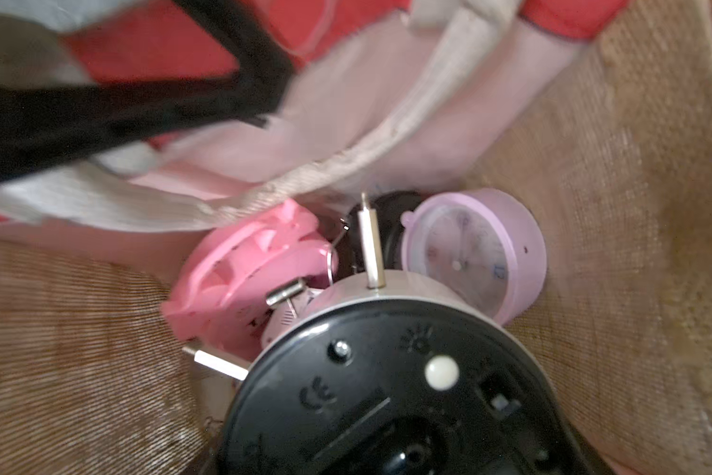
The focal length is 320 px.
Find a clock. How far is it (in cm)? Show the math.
Pixel: (471, 244)
Opposite edges: (415, 209), (543, 281)
Size in pixels = sqrt((543 - 415)^2 + (281 - 209)^2) = 147 px
Actual size ≈ 8.4 cm
Distance from the camera = focal length * actual size / size in pixels = 320 * 8.4 / 147 = 18.3 cm
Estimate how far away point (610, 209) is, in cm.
13.1
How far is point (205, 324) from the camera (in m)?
0.177
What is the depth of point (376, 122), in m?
0.154
